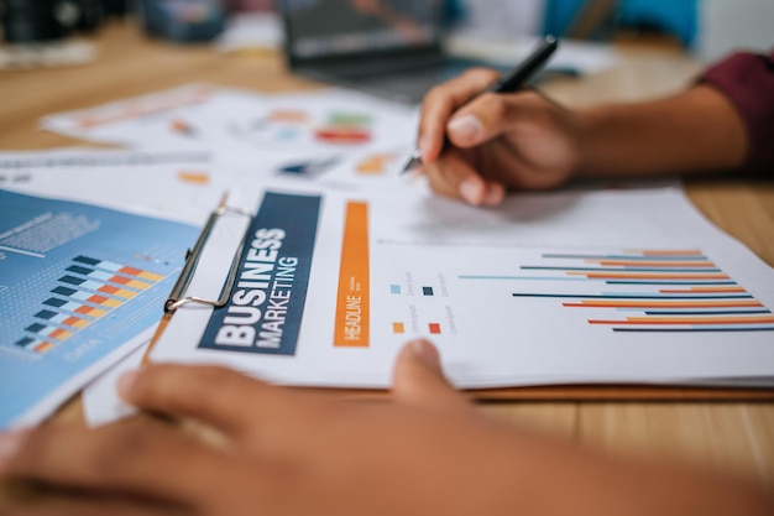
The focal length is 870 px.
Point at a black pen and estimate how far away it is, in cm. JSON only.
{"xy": [507, 82], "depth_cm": 51.2}
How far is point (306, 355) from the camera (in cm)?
36.1
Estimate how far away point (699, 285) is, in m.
0.42
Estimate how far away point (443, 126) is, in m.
0.50
